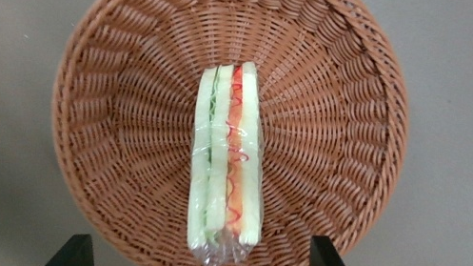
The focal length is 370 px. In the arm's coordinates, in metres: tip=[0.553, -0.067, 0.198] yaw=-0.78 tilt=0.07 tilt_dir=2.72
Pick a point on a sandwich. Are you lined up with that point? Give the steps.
Sandwich: pixel (226, 159)
Going straight down, the gripper lands at: (223, 166)
Error right in the picture ~ 0.002 m
Error up in the picture ~ 0.005 m
Picture right, in the arm's axes = (cos(yaw), sin(yaw)) = (cos(-0.78), sin(-0.78)) = (0.711, -0.703)
Picture up, in the arm's axes = (-sin(yaw), cos(yaw)) = (0.703, 0.711)
Move = error right * picture right + error up * picture up = 0.002 * (0.711, -0.703) + 0.005 * (0.703, 0.711) = (0.005, 0.002) m
Target = tip + move = (0.553, -0.067) + (0.005, 0.002) = (0.558, -0.065) m
Distance to move = sqrt(0.005**2 + 0.002**2) = 0.005 m
Lined up (within 0.02 m)? 0.005 < 0.02, so yes
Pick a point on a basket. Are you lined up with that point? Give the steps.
Basket: pixel (116, 108)
Going straight down, the gripper lands at: (223, 166)
Error right in the picture ~ -0.108 m
Error up in the picture ~ 0.031 m
Picture right, in the arm's axes = (cos(yaw), sin(yaw)) = (cos(-0.78), sin(-0.78)) = (0.711, -0.703)
Picture up, in the arm's axes = (-sin(yaw), cos(yaw)) = (0.703, 0.711)
Move = error right * picture right + error up * picture up = -0.108 * (0.711, -0.703) + 0.031 * (0.703, 0.711) = (-0.055, 0.098) m
Target = tip + move = (0.553, -0.067) + (-0.055, 0.098) = (0.498, 0.031) m
Distance to move = sqrt((-0.055)**2 + 0.098**2) = 0.112 m
Lined up (within 0.02 m)? 0.112 >= 0.02, so no
